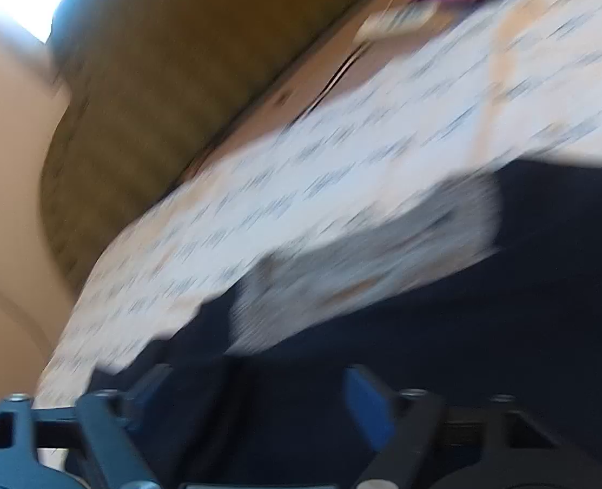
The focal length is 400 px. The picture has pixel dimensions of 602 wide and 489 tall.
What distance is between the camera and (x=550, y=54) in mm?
245

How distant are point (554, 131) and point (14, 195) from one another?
3.366 feet

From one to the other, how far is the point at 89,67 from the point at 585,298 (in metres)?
0.968

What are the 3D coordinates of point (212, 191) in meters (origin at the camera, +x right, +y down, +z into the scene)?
(-0.118, -0.072, 0.534)

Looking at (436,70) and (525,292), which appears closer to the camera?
(525,292)

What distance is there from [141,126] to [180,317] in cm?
64.3

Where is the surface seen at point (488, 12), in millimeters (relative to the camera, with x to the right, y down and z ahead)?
(195, -238, 332)

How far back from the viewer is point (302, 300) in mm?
269

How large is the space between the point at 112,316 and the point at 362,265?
418mm

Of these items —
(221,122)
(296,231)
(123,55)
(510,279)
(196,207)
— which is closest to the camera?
(510,279)

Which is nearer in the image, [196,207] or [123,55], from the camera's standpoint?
[196,207]

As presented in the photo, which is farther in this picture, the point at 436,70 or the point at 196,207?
the point at 196,207

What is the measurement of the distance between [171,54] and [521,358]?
3.067 feet

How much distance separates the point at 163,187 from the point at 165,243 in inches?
15.95

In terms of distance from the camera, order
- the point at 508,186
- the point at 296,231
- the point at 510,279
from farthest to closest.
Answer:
the point at 296,231
the point at 508,186
the point at 510,279

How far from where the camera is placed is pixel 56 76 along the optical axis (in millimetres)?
786

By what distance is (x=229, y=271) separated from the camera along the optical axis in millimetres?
370

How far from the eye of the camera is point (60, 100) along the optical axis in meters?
0.804

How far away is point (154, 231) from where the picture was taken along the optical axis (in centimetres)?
62.3

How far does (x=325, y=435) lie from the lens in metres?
0.163

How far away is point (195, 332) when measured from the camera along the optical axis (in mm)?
334

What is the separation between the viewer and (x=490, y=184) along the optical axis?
218 millimetres

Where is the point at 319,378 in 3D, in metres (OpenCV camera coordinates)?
(0.011, 0.069, 0.202)
